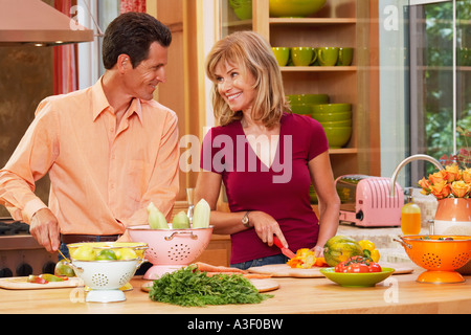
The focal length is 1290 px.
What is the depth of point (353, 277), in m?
3.559
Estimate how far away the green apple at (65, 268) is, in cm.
388.7
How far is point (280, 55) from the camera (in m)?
6.958
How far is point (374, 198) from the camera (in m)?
6.604
